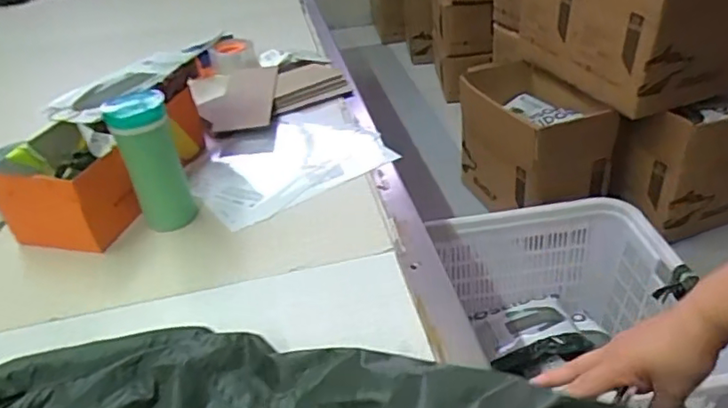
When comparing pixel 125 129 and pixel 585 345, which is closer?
pixel 125 129

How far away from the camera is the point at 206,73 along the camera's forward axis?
124.1 cm

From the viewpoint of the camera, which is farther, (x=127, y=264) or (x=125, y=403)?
(x=127, y=264)

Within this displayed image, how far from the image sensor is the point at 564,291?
65.53 inches

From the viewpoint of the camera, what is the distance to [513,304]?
167.4 cm

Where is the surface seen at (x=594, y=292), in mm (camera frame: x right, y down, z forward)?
(653, 250, 1642)

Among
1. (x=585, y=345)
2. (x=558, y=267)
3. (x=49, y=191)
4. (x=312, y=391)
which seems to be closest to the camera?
(x=312, y=391)

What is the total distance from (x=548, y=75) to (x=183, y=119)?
1588mm

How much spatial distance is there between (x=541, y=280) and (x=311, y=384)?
126.4cm

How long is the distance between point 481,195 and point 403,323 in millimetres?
1834

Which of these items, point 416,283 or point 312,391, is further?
point 416,283

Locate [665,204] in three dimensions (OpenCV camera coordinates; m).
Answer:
(1.056, 0.003, 2.027)

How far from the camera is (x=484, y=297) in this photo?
164.8 centimetres

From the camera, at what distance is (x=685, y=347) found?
46.3 centimetres

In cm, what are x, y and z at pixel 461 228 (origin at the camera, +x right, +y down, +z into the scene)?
(25.6, 6.3, 151.3)

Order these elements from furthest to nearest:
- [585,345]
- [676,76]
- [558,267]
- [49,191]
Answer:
[676,76] > [558,267] > [585,345] > [49,191]

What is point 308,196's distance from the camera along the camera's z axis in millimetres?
840

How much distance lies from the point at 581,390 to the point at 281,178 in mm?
747

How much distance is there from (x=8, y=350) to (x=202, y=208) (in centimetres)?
29.0

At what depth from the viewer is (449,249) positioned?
1.55 metres

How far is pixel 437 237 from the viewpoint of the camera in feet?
4.99

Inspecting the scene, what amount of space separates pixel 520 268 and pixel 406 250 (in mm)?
988

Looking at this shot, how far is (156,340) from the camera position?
57.4 centimetres
